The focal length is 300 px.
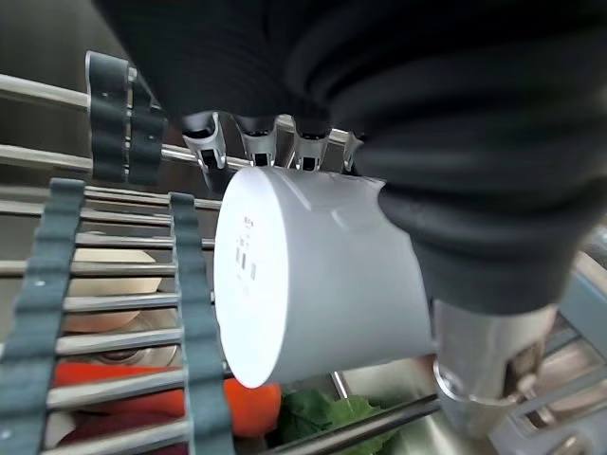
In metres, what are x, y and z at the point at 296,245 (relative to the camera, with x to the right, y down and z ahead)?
(-0.003, 0.000, 0.073)

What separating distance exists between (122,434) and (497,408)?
0.105 m

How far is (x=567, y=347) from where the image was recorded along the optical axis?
4.91 inches

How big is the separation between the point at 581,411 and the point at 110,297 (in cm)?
19.5

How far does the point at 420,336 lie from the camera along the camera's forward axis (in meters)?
0.094

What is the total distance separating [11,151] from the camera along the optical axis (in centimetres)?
13.4

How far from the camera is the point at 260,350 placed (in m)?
0.084

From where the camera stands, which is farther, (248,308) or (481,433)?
(248,308)

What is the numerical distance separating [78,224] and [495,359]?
172mm

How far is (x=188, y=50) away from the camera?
0.063 m

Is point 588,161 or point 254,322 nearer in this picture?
point 588,161

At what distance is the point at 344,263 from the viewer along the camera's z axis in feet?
0.259

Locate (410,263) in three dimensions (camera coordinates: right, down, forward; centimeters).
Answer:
(3.0, 0.5, 8.9)

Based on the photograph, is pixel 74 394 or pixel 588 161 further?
pixel 74 394

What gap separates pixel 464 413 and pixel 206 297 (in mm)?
109

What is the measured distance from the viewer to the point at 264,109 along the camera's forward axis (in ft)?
0.269

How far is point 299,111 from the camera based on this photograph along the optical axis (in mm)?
84

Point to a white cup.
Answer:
(313, 285)
